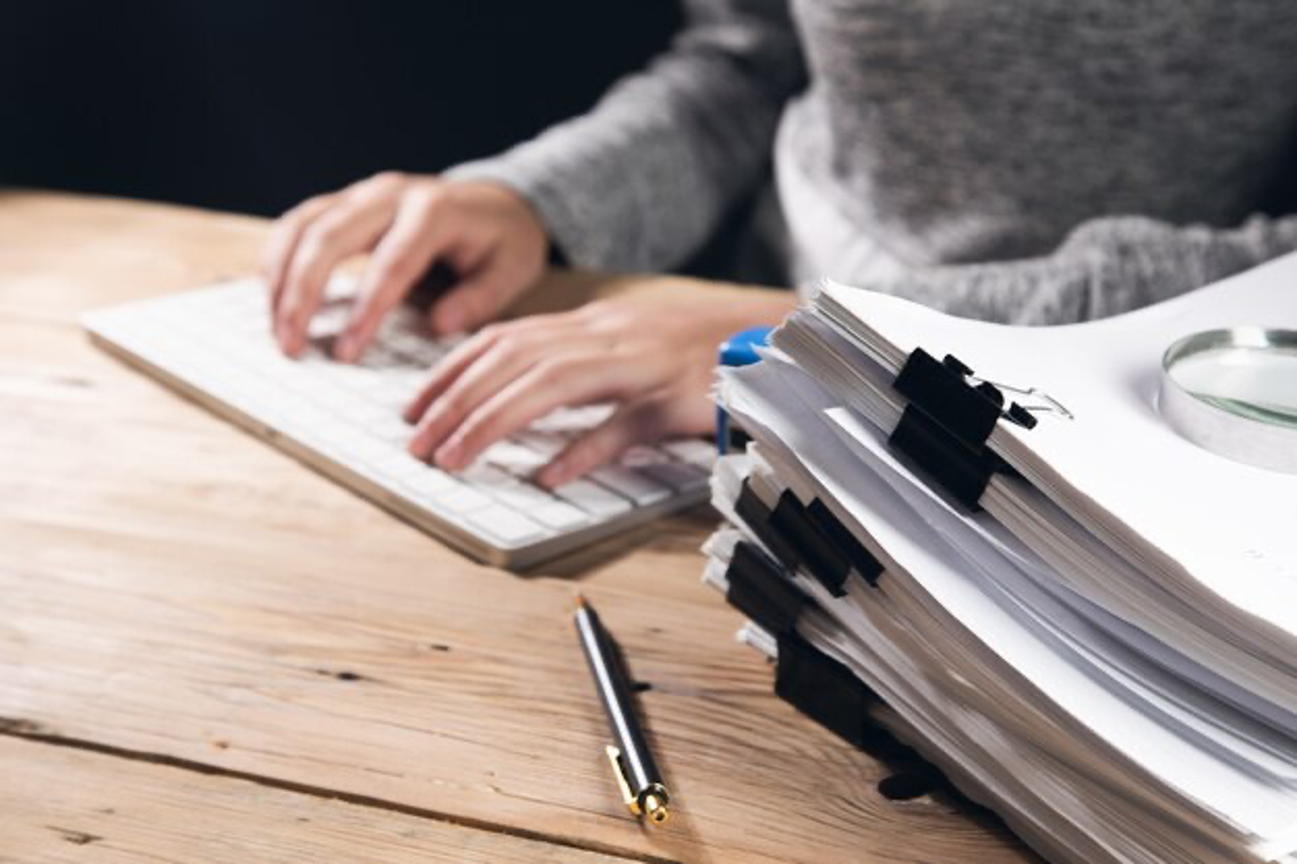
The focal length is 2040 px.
the black ballpoint pen at (622,722) depth (from camera) ... 26.5 in
required jaw opening for the black binder clip at (958,421) ... 1.7 in
the black ballpoint pen at (622,722) width estimate ... 0.4 in
3D distance between the white computer keyboard at (376,429) and the black ballpoint pen at (622,722) ... 8.7 in
greater camera distance (the black binder clip at (958,421), the white computer keyboard at (376,429)) ... The white computer keyboard
